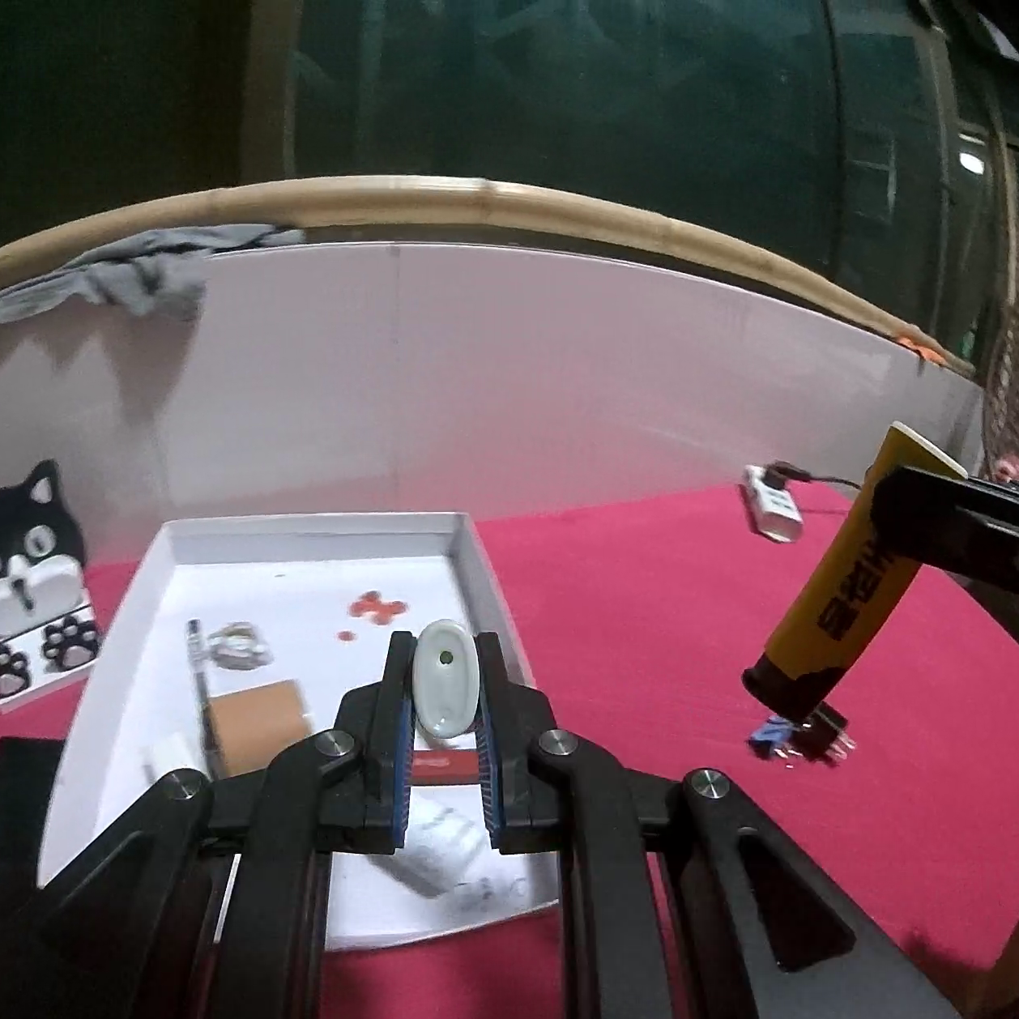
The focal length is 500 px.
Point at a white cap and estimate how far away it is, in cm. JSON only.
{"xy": [444, 688], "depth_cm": 9.2}
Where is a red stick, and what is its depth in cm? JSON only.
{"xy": [446, 763], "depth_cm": 24.5}
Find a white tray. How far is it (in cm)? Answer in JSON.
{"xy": [479, 570], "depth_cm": 35.9}
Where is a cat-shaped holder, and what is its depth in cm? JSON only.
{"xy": [21, 567], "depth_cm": 27.6}
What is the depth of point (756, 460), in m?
0.556
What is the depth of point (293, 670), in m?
0.307
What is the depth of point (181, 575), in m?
0.374
